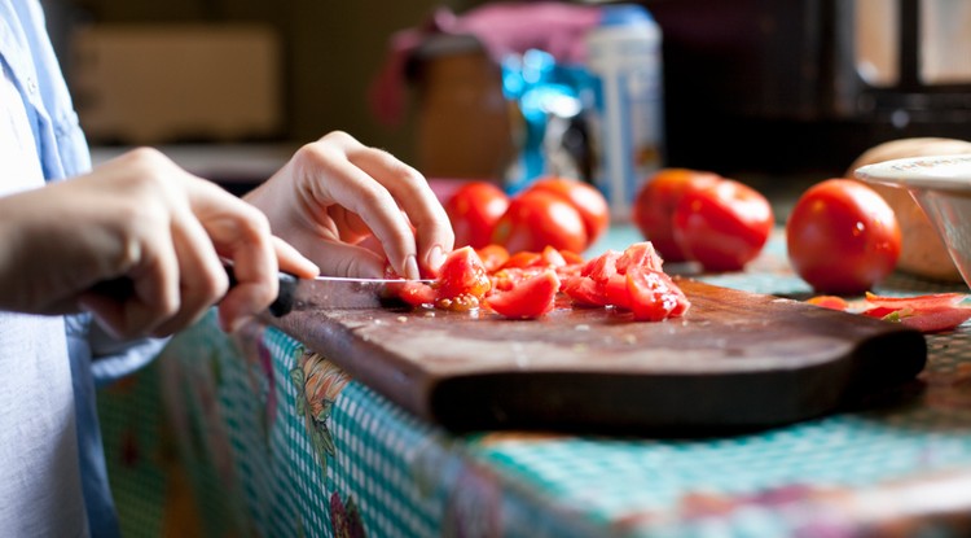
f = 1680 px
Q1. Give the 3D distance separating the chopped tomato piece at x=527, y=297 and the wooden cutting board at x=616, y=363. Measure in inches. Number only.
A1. 5.4

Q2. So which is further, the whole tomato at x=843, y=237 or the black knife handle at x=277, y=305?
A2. whole tomato

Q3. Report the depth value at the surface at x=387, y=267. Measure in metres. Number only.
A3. 0.970

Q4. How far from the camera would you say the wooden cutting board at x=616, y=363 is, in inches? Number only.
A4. 29.9

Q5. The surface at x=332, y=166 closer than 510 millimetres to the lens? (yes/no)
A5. no

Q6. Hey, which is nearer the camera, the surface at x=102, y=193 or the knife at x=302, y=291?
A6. surface at x=102, y=193

